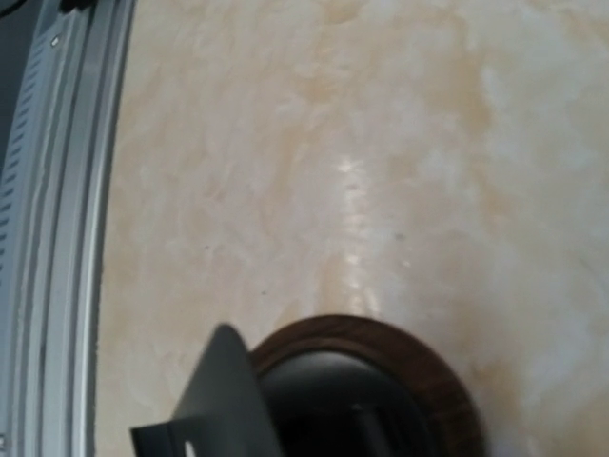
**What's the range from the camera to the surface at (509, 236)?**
135mm.

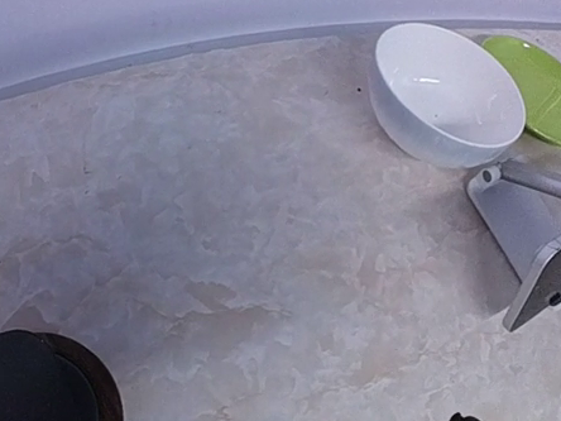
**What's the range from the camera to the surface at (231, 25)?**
382mm.

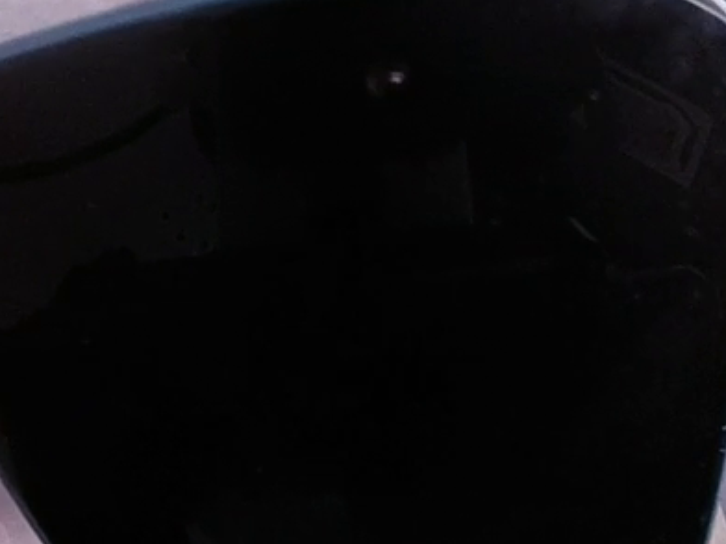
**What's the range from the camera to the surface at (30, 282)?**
51mm.

